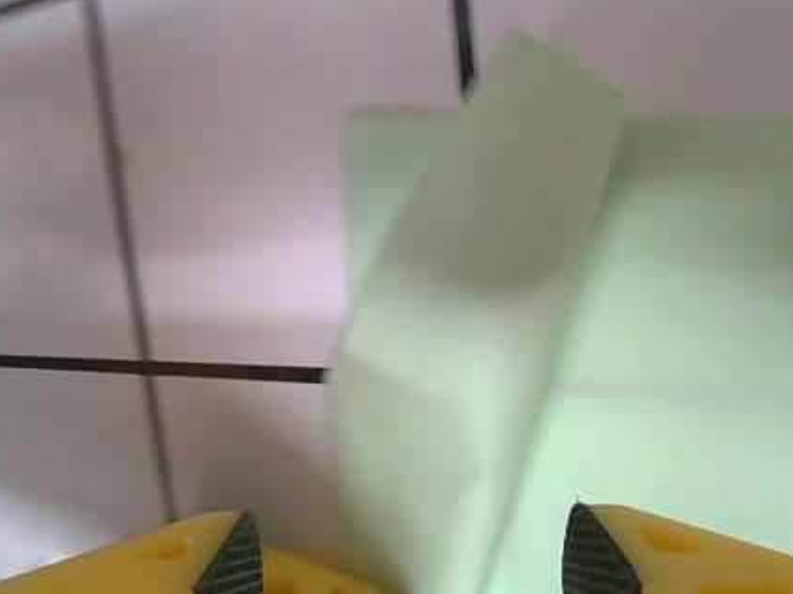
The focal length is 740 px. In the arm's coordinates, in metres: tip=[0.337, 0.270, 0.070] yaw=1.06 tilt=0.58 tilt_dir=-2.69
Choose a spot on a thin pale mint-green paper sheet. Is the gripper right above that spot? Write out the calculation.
Thin pale mint-green paper sheet: pixel (692, 405)
Spot straight below the gripper: (558, 402)
Offset right in the image ≈ 0.024 m
Offset up in the image ≈ 0.003 m
Image right, in the arm's axes = (cos(yaw), sin(yaw)) = (cos(1.06), sin(1.06)) = (0.489, 0.872)
Image up, in the arm's axes = (-sin(yaw), cos(yaw)) = (-0.872, 0.489)
Move = offset right · image right + offset up · image up = 0.024 · (0.489, 0.872) + 0.003 · (-0.872, 0.489) = (0.009, 0.022) m
Target = tip + move = (0.337, 0.270) + (0.009, 0.022) = (0.346, 0.292) m
Length of the move = √(0.009² + 0.022²) = 0.024 m
Lined up (within 0.02 m)? 0.024 ≥ 0.02, so no
